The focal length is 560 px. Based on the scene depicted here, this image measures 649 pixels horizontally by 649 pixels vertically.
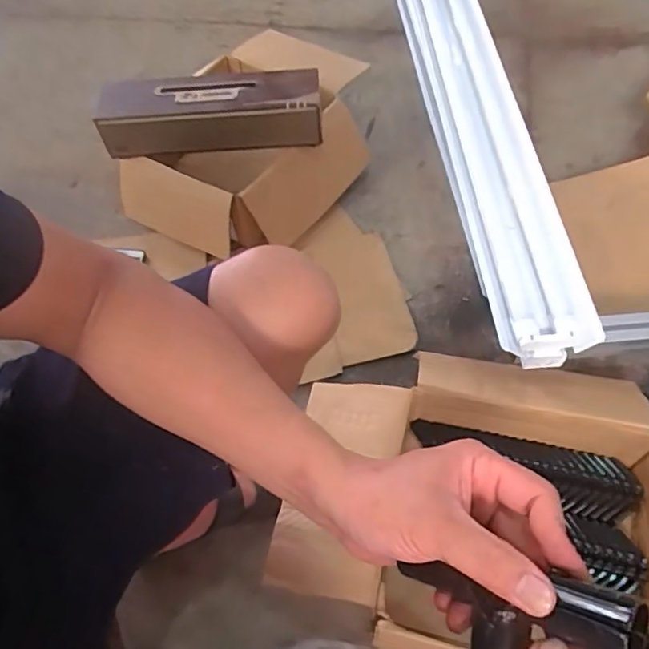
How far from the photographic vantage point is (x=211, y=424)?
1.252 feet

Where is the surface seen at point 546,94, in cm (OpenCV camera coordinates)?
(51.6, -53.7, 130.4)

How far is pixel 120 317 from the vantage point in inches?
15.72

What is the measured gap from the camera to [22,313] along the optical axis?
385 millimetres

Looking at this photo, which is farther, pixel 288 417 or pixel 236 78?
pixel 236 78

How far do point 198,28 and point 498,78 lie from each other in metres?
0.972

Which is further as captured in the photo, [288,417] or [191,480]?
[191,480]

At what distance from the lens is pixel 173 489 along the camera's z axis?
49.8cm

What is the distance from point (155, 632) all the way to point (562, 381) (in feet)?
2.070

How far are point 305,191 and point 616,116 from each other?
712 mm

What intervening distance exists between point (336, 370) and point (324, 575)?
347 millimetres

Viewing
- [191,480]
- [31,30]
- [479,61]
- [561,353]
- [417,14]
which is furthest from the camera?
[31,30]

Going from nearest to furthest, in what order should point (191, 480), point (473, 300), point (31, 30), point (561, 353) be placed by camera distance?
point (191, 480) → point (561, 353) → point (473, 300) → point (31, 30)

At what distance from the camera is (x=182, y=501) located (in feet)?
1.639

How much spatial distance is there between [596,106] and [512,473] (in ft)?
3.908

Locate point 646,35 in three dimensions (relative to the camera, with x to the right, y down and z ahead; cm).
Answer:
(75.4, -67.7, 131.1)

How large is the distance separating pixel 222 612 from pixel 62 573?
321 mm

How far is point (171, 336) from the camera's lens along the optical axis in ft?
1.326

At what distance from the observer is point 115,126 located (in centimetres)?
101.5

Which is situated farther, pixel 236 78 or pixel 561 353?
pixel 236 78

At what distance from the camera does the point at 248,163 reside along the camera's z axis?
1.104m

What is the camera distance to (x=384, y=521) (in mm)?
315

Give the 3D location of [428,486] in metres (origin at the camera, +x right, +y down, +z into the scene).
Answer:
(0.059, 0.092, 0.318)
